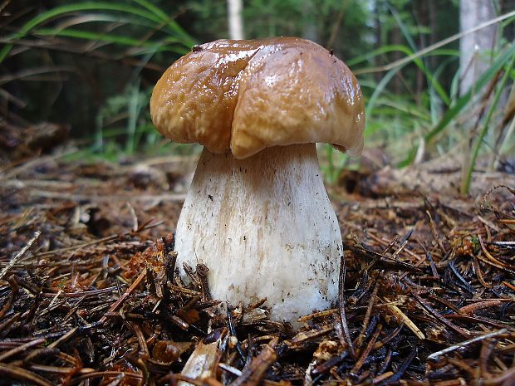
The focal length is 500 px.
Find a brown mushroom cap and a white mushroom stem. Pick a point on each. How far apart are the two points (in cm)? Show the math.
Brown mushroom cap: at (258, 97), depth ≈ 18.2 cm
White mushroom stem: at (263, 230), depth ≈ 20.2 cm
Gap across the image ≈ 5.0 cm
Depth gap = 20.2 - 18.2 = 2.0 cm
Straight-line distance = √(gap across the image² + depth gap²) = √(5.0² + 2.0²) = 5.4 cm
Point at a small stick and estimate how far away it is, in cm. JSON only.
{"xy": [466, 343], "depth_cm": 16.9}
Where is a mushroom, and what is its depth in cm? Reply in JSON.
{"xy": [260, 167], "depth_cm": 20.9}
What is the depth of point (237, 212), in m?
0.208
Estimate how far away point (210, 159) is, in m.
0.219
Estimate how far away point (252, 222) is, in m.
0.204
